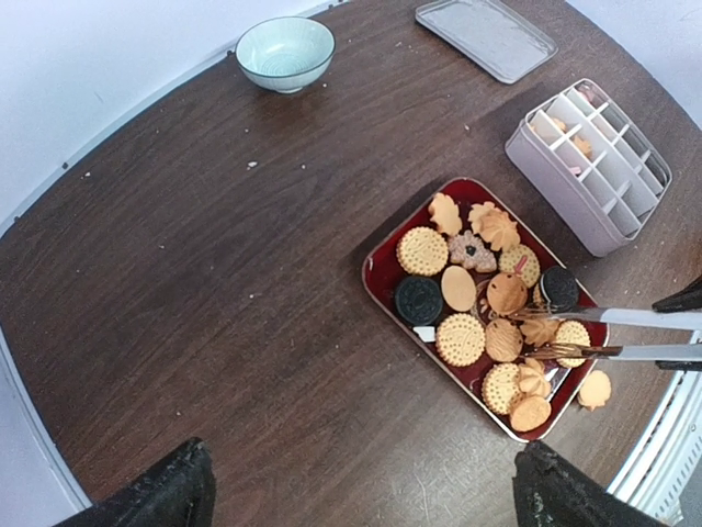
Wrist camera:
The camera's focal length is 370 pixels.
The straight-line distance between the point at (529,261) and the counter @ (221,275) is 12.0 in.
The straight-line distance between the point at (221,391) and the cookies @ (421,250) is 8.8 in.
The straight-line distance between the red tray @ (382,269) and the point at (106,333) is 11.1 in.
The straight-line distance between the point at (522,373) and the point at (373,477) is 6.5 in.
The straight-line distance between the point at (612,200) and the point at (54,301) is 24.6 in.
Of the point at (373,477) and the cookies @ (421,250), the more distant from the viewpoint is the cookies @ (421,250).
